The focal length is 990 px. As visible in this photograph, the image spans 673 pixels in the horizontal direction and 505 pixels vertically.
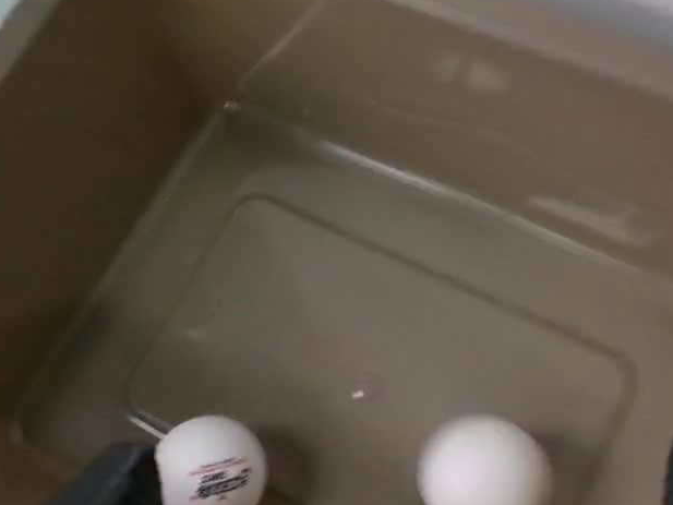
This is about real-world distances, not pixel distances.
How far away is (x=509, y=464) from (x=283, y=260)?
0.427 feet

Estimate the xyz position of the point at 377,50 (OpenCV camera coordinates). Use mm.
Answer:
(14, -69, 339)

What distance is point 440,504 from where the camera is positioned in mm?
322

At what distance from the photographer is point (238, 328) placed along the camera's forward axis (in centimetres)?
39.2

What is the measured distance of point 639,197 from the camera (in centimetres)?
33.7

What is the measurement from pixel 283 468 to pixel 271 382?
3.3cm

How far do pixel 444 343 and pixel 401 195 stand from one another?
63 mm

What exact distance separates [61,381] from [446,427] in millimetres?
160

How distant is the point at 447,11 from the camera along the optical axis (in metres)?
0.304

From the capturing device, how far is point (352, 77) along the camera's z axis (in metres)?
0.363

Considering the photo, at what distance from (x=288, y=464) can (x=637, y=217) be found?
0.512 ft

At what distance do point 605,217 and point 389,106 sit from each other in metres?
0.090

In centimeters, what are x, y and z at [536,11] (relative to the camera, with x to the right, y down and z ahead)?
(6.1, -7.3, 29.9)

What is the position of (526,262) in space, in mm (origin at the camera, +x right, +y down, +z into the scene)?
(73, 4, 377)

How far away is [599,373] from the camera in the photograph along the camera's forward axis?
358 mm

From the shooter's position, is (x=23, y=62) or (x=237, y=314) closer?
(x=23, y=62)

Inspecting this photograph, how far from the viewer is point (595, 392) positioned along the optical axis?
14.04 inches

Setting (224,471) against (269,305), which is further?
(269,305)

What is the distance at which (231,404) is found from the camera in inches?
15.03

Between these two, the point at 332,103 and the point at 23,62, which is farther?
the point at 332,103

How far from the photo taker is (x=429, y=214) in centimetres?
39.1
